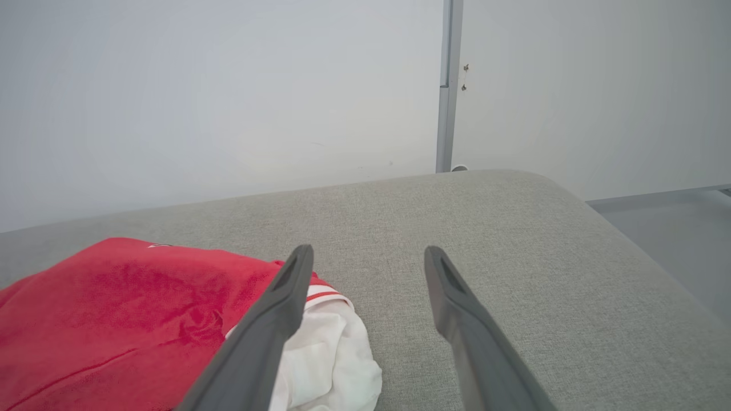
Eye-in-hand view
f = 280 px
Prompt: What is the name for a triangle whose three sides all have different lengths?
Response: A scalene triangle

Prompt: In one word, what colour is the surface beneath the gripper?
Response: Grey

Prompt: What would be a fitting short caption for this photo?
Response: Gripper above crumpled fabric

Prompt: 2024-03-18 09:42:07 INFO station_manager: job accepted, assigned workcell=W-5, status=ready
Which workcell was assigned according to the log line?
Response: The assigned workcell was W-5.

Prompt: Given point (665, 189) and the point seen at (114, 296), return the one closer to the camera.
Response: The point seen at (114, 296).

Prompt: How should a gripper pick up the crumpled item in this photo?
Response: Pinch a raised fold

